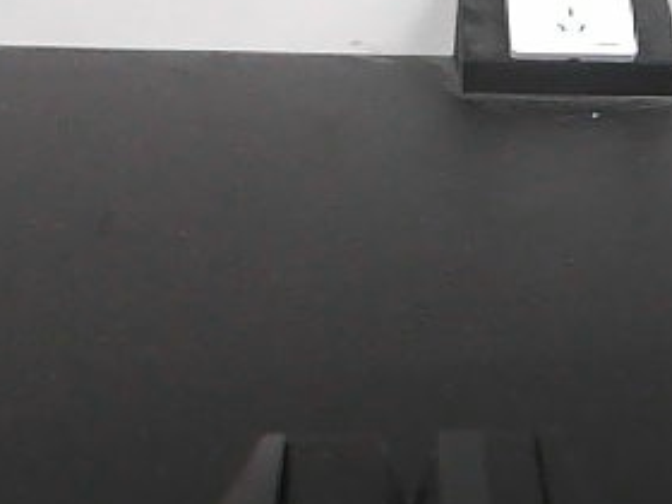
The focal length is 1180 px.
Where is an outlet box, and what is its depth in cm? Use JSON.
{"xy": [570, 6], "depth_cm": 80.5}
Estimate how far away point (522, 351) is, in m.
0.49
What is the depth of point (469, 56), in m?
0.78
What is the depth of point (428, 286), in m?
0.54
